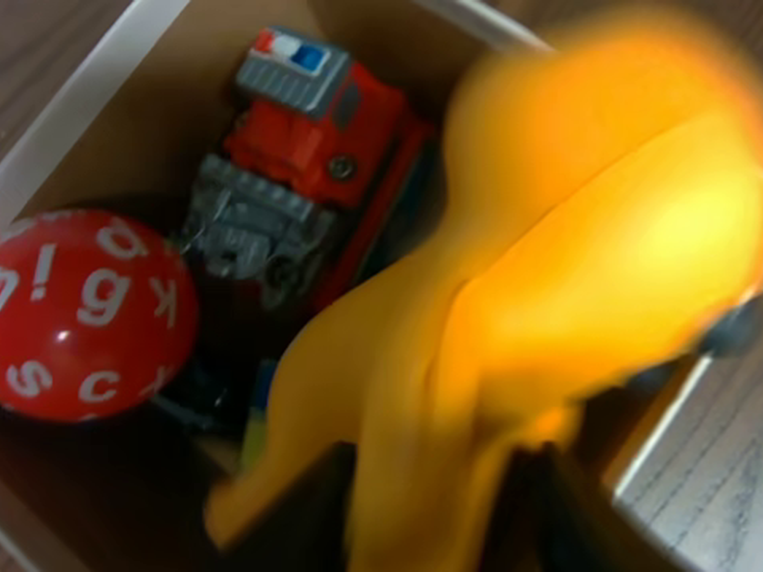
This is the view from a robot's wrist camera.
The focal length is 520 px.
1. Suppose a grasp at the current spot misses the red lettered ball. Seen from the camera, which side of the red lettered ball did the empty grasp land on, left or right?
right
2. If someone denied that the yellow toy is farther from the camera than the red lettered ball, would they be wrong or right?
right
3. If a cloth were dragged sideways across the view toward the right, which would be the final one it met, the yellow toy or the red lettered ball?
the yellow toy
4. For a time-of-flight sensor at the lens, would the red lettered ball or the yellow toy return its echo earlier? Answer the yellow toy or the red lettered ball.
the yellow toy
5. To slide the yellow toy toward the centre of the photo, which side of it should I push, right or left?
right
